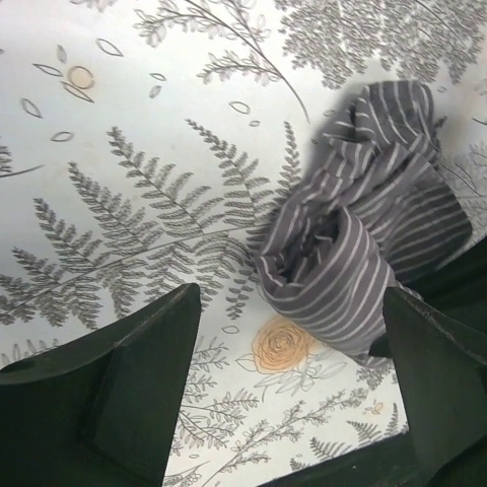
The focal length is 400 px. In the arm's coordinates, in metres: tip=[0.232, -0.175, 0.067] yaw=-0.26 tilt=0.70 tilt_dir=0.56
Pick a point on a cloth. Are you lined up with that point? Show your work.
Cloth: at (375, 218)
Spot straight below the gripper: (239, 249)
Error right in the image: about 0.066 m
Error up in the image: about 0.011 m
Image right, in the arm's axes = (cos(yaw), sin(yaw)) = (cos(-0.26), sin(-0.26)) = (0.966, -0.257)
Image up, in the arm's axes = (-sin(yaw), cos(yaw)) = (0.257, 0.966)
Move = error right * image right + error up * image up = 0.066 * (0.966, -0.257) + 0.011 * (0.257, 0.966) = (0.067, -0.006) m
Goal = tip + move = (0.232, -0.175) + (0.067, -0.006) = (0.299, -0.181) m
Length of the move = sqrt(0.067^2 + (-0.006)^2) = 0.067 m
Lined up (within 0.02 m)? 0.067 >= 0.02, so no
